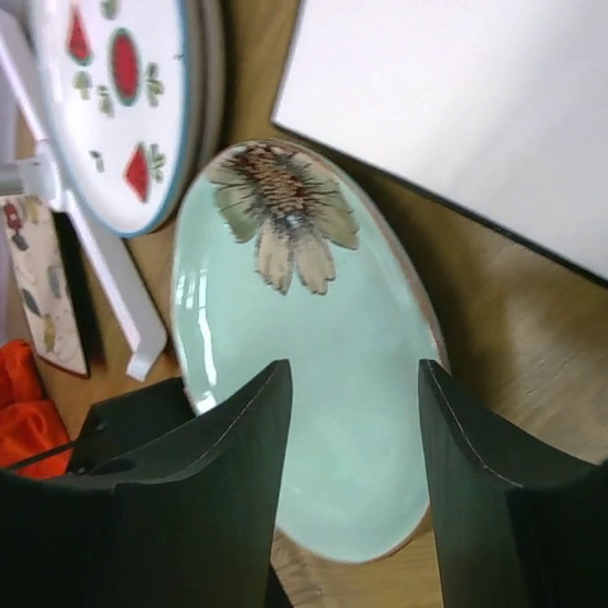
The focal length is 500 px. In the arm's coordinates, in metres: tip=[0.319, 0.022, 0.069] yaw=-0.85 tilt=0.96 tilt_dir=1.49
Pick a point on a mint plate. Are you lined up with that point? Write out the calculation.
Mint plate: pixel (319, 323)
Spot straight below the gripper: (455, 335)
Offset right in the picture ≈ -0.068 m
Offset up in the picture ≈ -0.007 m, ignoring height (the point only appears above the landing spot because of the viewpoint)
Picture right, in the arm's axes = (cos(yaw), sin(yaw)) = (cos(-0.85), sin(-0.85)) = (0.660, -0.751)
Picture up, in the arm's axes = (-sin(yaw), cos(yaw)) = (0.751, 0.660)
Move = offset right × picture right + offset up × picture up = -0.068 × (0.660, -0.751) + (-0.007) × (0.751, 0.660) = (-0.050, 0.046) m
New position = tip + move = (0.319, 0.022) + (-0.050, 0.046) = (0.269, 0.068) m
Length of the move = √((-0.050)² + 0.046²) = 0.068 m
Lined up (within 0.02 m)? 0.068 ≥ 0.02, so no
